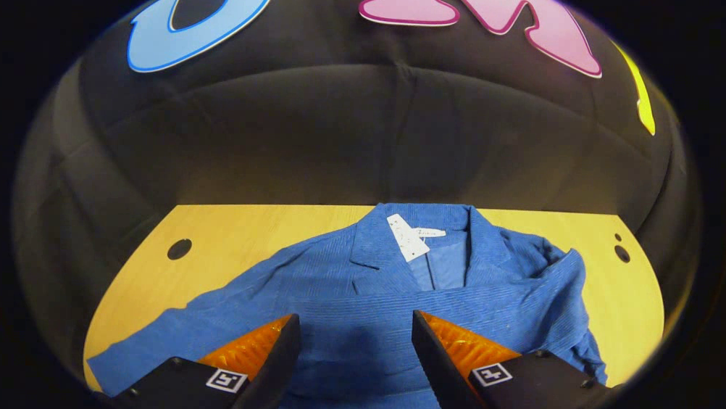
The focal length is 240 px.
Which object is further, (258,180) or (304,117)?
(258,180)

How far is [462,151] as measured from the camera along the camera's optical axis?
1.021 feet

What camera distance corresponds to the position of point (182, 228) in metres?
0.338

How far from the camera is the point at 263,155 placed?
1.086ft

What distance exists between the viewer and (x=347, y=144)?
31.8 centimetres

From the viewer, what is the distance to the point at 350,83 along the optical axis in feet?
0.840

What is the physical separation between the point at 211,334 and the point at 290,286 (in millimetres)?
115

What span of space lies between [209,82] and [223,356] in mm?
369

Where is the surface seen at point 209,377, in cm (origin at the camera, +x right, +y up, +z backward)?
(-6.0, -7.5, -5.0)

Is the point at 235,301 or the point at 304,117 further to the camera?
the point at 304,117

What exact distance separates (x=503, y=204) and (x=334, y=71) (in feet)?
1.200

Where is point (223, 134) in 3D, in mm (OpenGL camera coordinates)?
(-215, 131, -302)

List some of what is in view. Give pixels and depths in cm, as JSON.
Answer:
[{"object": "yellow table", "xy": [226, 235], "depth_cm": 32.4}, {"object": "blue jacket", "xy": [378, 307], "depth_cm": 19.8}]

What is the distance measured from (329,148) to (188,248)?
290 millimetres

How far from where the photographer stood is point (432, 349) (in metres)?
0.098

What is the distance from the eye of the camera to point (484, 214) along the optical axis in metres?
0.366

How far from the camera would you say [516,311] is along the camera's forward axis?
0.573ft

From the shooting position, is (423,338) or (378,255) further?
(378,255)
